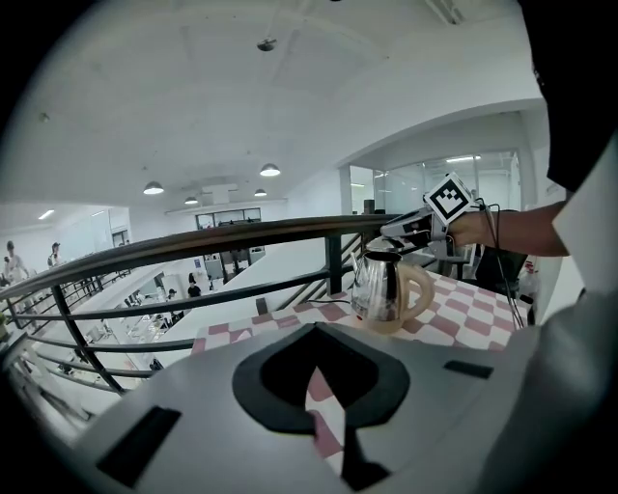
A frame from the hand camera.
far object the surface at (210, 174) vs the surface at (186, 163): The surface at (210, 174).
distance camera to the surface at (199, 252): 0.38 m.
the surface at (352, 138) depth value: 2.17 m.
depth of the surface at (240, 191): 5.73 m.
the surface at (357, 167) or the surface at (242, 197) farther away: The surface at (242, 197).
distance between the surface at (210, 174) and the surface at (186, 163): 1.11 m.
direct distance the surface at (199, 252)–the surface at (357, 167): 4.22 m.
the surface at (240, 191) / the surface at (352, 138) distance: 5.24 m.
